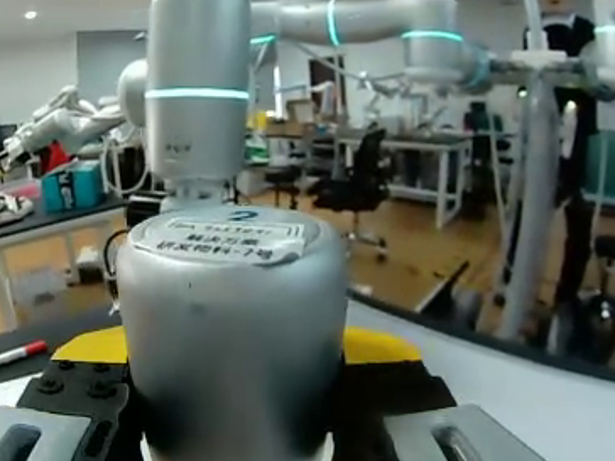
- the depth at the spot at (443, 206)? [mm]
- It's about 3088 mm away.
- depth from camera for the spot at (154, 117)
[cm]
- Roughly 27.9 cm from the viewpoint.
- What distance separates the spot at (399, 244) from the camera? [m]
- I'd estimate 2.830 m.
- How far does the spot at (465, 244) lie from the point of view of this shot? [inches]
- Looks like 107.3 in.
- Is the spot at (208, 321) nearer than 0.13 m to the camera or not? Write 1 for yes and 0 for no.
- 1
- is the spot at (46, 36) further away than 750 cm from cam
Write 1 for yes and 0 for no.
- 0
